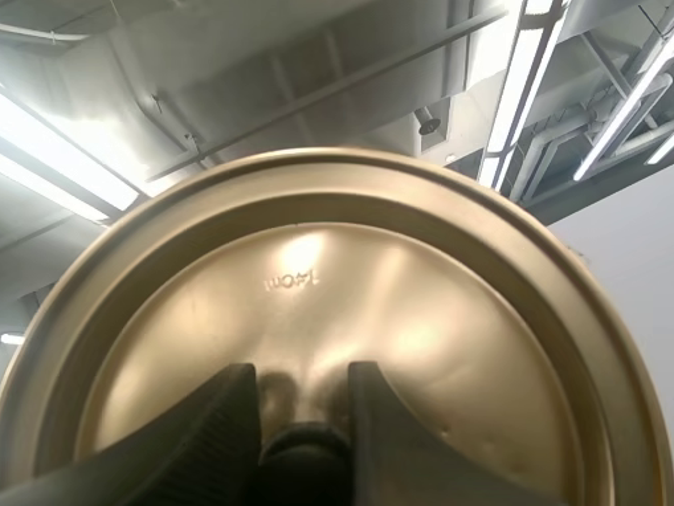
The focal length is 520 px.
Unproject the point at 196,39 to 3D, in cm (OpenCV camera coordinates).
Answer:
(-45.2, -69.1, 170.4)

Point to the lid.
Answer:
(330,257)

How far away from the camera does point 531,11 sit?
1.91m

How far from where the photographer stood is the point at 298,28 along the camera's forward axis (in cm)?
179.0

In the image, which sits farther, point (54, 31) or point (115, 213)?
point (115, 213)

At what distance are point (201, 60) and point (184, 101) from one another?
0.20 m

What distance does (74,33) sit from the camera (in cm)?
162.8

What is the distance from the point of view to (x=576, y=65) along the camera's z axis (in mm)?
3047

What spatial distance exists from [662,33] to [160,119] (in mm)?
2596

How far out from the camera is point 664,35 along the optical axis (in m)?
2.67

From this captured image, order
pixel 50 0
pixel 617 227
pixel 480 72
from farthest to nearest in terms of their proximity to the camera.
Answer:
pixel 480 72
pixel 50 0
pixel 617 227

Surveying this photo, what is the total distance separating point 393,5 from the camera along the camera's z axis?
6.002ft

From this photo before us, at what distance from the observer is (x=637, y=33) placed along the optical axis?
291.3cm

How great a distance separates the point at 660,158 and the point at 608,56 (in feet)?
4.13

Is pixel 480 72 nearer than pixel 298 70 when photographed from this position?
No

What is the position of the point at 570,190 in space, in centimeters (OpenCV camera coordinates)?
(191.0, -51.5, 413.0)

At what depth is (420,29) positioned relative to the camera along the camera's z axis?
1984 millimetres

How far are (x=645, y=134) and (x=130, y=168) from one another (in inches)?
140.58
